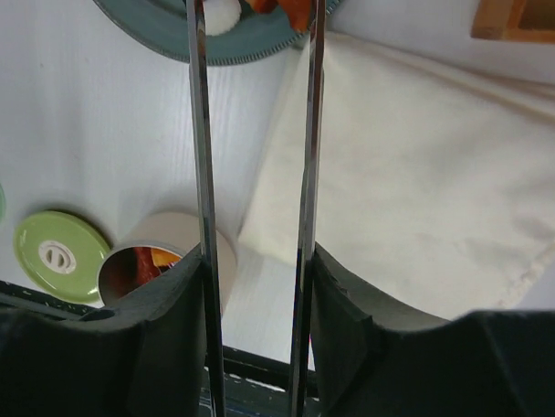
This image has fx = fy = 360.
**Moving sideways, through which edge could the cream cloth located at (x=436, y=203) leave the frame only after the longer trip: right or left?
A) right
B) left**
B) left

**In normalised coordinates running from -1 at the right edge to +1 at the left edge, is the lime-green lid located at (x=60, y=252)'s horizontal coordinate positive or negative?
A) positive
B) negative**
A) positive

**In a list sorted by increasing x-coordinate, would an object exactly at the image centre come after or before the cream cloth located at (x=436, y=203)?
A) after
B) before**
B) before

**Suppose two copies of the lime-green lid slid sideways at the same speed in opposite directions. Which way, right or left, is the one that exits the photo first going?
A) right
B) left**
B) left

